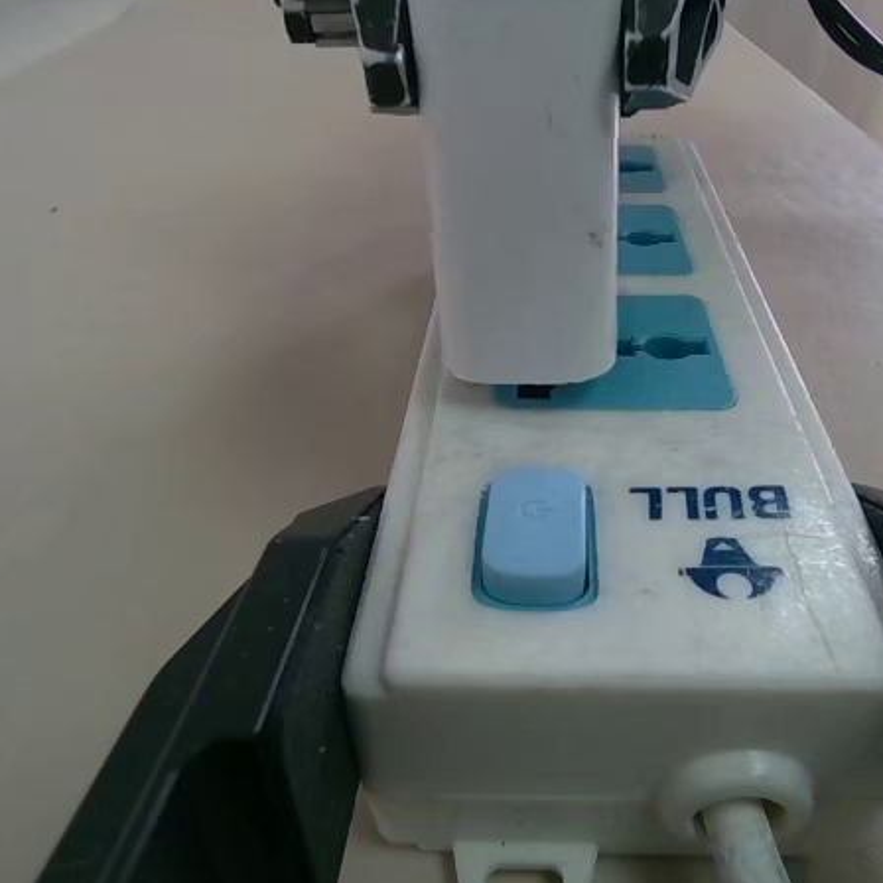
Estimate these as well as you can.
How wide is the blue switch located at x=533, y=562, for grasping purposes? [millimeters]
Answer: About 12 mm
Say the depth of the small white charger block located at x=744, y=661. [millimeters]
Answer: About 74 mm
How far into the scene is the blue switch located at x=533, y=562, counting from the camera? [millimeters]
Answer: About 80 mm
